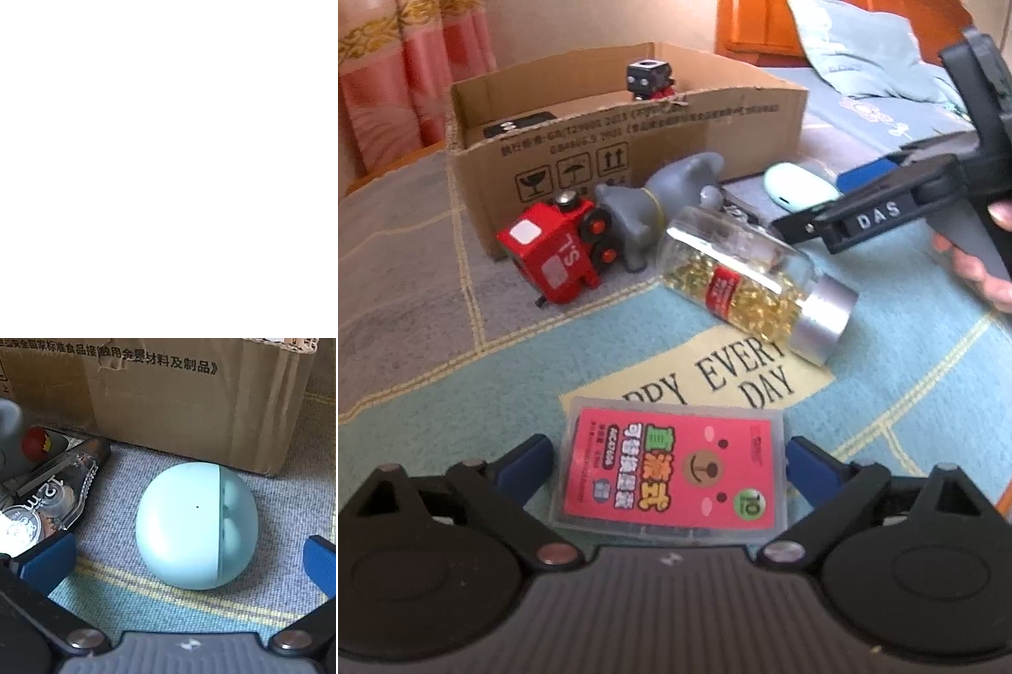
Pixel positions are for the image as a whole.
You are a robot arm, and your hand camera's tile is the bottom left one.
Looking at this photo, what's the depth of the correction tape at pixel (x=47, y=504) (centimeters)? Approx. 15.2 cm
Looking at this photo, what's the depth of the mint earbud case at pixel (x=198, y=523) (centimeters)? Approx. 12.7 cm
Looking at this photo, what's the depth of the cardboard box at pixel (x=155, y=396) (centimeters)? Approx. 15.5 cm
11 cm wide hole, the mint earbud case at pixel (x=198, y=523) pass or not Yep
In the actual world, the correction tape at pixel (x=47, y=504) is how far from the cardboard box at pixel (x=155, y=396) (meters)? Approx. 0.071 m
